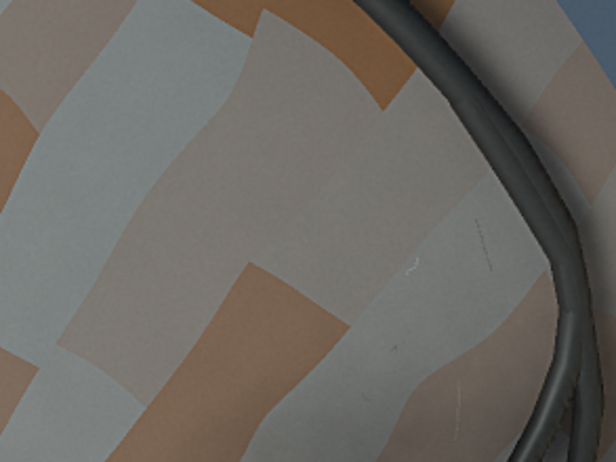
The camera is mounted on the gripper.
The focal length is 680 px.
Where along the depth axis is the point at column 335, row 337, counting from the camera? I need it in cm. 12.7 cm
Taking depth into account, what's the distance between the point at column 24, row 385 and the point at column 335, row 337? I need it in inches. 2.4 in
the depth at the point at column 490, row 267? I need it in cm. 12.6 cm
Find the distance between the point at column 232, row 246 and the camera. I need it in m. 0.121 m
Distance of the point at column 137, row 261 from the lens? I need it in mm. 120 mm
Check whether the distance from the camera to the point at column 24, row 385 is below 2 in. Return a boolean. false
